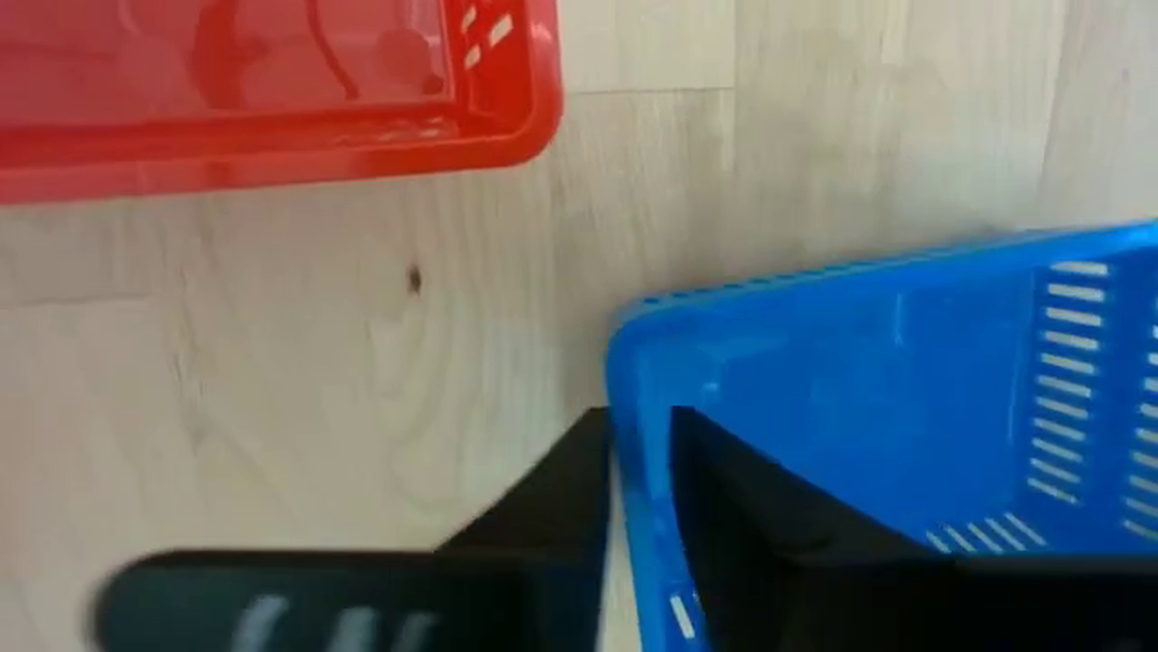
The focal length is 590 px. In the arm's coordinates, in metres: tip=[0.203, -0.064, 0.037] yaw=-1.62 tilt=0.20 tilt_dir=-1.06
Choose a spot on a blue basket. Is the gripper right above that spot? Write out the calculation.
Blue basket: at (934, 377)
Where the gripper would land: (590, 356)
Offset right in the picture ≈ 0.103 m
Offset up in the picture ≈ -0.010 m
Picture right, in the arm's axes = (cos(yaw), sin(yaw)) = (cos(-1.62), sin(-1.62)) = (-0.049, -0.999)
Picture up, in the arm's axes = (-sin(yaw), cos(yaw)) = (0.999, -0.049)
Move = offset right × picture right + offset up × picture up = 0.103 × (-0.049, -0.999) + (-0.010) × (0.999, -0.049) = (-0.015, -0.102) m
Goal = tip + move = (0.203, -0.064) + (-0.015, -0.102) = (0.188, -0.166) m
Distance to move = √((-0.015)² + (-0.102)²) = 0.103 m
Lined up (within 0.02 m)? 0.103 ≥ 0.02, so no
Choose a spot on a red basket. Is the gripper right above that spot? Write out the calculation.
Red basket: at (174, 96)
Where the gripper would land: (590, 356)
Offset right in the picture ≈ -0.089 m
Offset up in the picture ≈ 0.063 m
Picture right, in the arm's axes = (cos(yaw), sin(yaw)) = (cos(-1.62), sin(-1.62)) = (-0.049, -0.999)
Picture up, in the arm's axes = (-sin(yaw), cos(yaw)) = (0.999, -0.049)
Move = offset right × picture right + offset up × picture up = -0.089 × (-0.049, -0.999) + 0.063 × (0.999, -0.049) = (0.067, 0.086) m
Goal = tip + move = (0.203, -0.064) + (0.067, 0.086) = (0.270, 0.022) m
Distance to move = √(0.067² + 0.086²) = 0.109 m
Lined up (within 0.02 m)? 0.109 ≥ 0.02, so no
